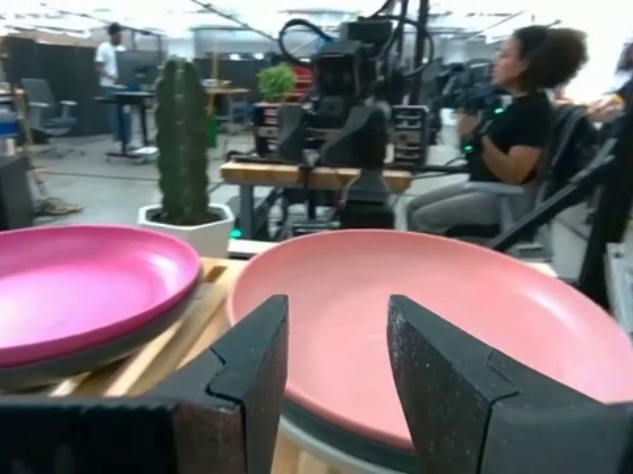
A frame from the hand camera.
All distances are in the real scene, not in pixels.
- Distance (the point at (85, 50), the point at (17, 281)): 220.3 inches
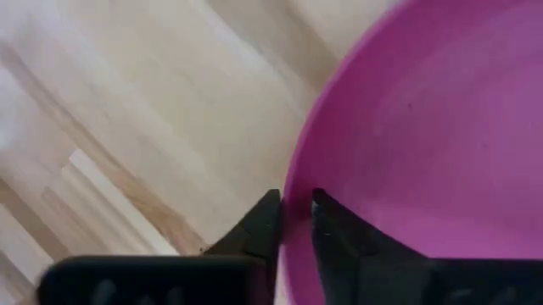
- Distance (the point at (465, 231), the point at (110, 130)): 6.0 inches
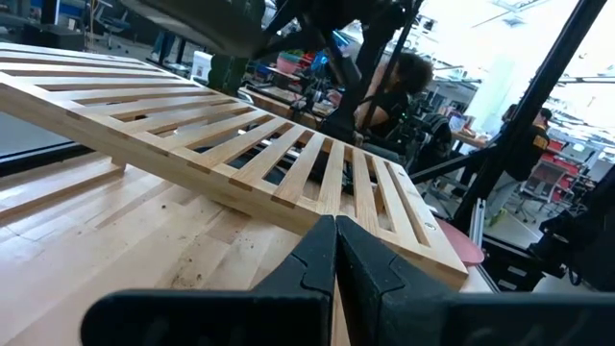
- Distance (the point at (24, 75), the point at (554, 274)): 41.2 inches
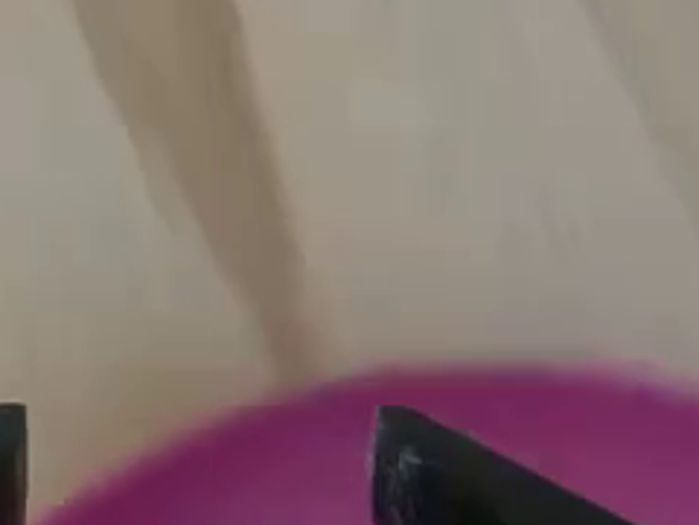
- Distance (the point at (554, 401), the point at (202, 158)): 2.8 inches
